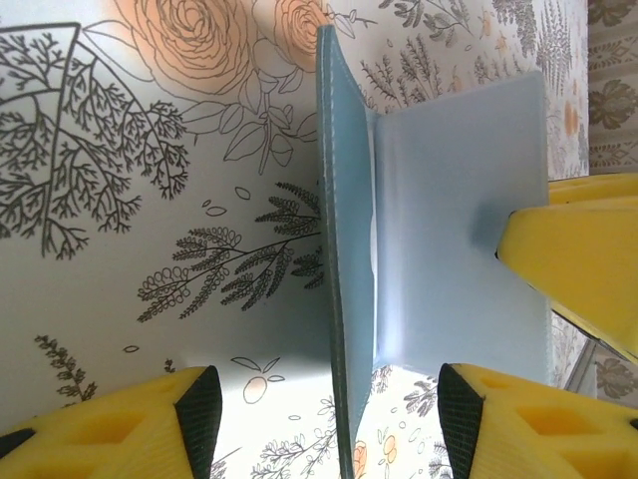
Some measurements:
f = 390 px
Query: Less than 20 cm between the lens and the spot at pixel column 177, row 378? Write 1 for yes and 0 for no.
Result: 1
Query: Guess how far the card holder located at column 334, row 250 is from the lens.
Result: around 8.6 cm
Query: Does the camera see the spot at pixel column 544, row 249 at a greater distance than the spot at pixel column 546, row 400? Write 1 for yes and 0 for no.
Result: 1
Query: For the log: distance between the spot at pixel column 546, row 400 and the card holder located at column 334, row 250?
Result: around 4.9 cm
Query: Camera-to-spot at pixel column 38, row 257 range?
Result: around 7.5 cm
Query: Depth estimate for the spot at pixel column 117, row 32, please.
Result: around 8.5 cm
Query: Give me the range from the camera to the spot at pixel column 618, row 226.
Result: around 8.2 cm
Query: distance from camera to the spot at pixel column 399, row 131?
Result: around 14.0 cm
